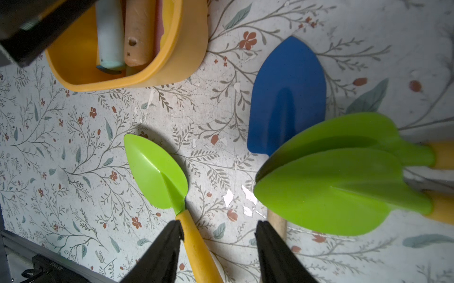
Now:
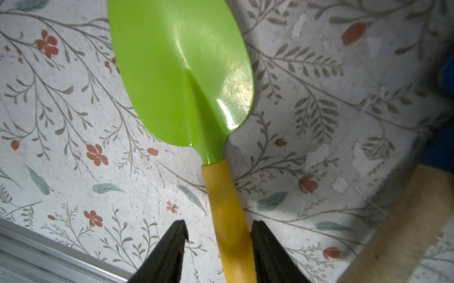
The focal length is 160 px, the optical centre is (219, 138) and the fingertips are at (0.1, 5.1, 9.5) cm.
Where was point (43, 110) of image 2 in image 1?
[114, 205]
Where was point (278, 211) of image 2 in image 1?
[226, 237]
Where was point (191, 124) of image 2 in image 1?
[167, 196]
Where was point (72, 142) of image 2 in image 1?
[126, 218]
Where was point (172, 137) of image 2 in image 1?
[162, 205]
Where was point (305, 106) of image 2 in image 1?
[211, 174]
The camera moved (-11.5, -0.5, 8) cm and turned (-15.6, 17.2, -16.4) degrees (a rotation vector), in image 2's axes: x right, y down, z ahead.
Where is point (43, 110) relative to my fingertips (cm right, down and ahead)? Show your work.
In image 1: (114, 205)
Lens distortion: small
Corrected for the turn = (114, 205) rotated by (15.6, -17.2, 16.4) degrees = (22, 124)
Disparity in x = 22 - 43 = -21 px
Pixels from centre = 22 - 219 = -197 px
Depth = (focal length * move right - pixels from centre * move ahead) / disparity = (160 * (-11.5) - (-197) * 8) / (-21) = (-1840 - (-1576)) / (-21) = -264 / (-21) = 12.6 cm
Right of the camera ≈ -14.0 cm
Down from the camera ≈ -2.0 cm
Offset = (right, down, depth) - fingertips = (-14.0, -2.0, 12.6) - (0.1, 5.1, 9.5) = (-14.1, -7.1, 3.1) cm
Is that point where the fingertips would close? no
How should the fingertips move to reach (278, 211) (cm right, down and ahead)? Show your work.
In image 1: (226, 237)
Lens distortion: small
Corrected for the turn = (226, 237) rotated by (15.6, -17.2, 16.4) degrees = (158, 180)
Disparity in x = 158 - 278 = -120 px
Pixels from centre = 158 - 219 = -61 px
Depth = (focal length * move right - pixels from centre * move ahead) / disparity = (160 * (-11.5) - (-61) * 8) / (-120) = (-1840 - (-488)) / (-120) = -1352 / (-120) = 11.3 cm
Right of the camera ≈ 4.2 cm
Down from the camera ≈ 4.8 cm
Offset = (right, down, depth) - fingertips = (4.2, 4.8, 11.3) - (0.1, 5.1, 9.5) = (4.1, -0.3, 1.8) cm
Is that point where the fingertips would close? no
